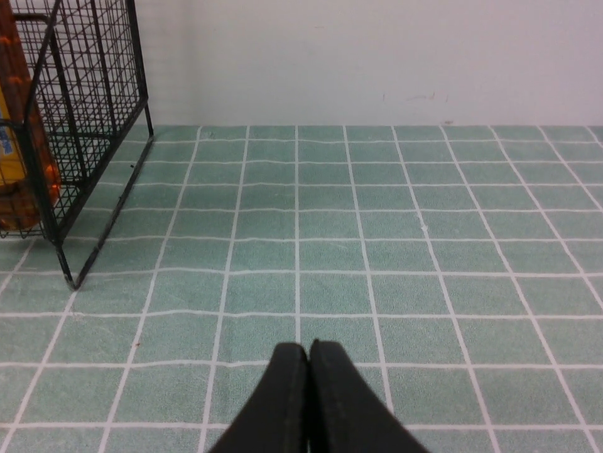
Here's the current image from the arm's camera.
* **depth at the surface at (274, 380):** 0.096 metres.
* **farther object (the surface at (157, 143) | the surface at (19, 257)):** The surface at (157, 143).
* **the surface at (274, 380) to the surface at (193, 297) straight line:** 0.290 metres.
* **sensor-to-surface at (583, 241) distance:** 0.420 metres.
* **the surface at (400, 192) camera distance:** 0.482 metres.
